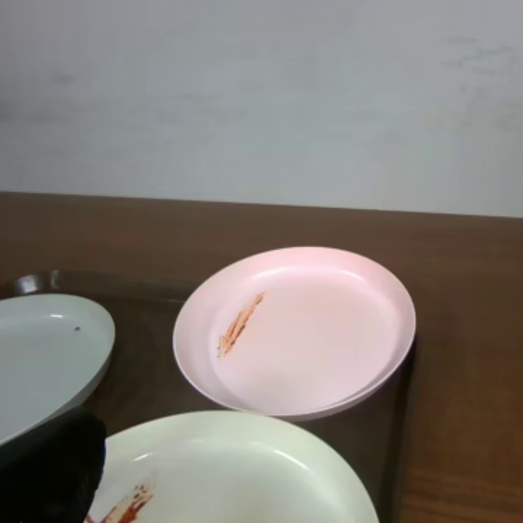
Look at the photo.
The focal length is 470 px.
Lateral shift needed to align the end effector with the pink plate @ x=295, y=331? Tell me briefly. 29mm left, roughly.
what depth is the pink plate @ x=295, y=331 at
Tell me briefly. Close to 401mm.
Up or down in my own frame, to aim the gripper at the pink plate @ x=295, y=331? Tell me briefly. Shift down.
